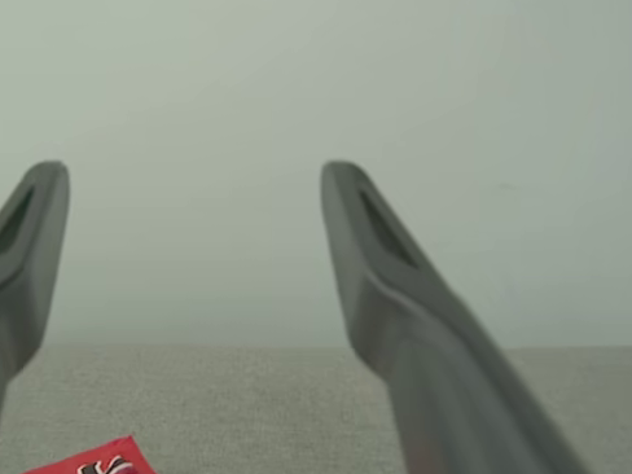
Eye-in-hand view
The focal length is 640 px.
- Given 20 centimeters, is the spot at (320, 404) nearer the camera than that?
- No.
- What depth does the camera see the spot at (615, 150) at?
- 65.6 centimeters.
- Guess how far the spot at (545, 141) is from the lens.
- 65.2 centimeters.
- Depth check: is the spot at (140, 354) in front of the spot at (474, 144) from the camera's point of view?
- Yes.
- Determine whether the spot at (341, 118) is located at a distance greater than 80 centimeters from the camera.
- No.
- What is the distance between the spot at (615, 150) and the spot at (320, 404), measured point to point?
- 40.2 centimeters.
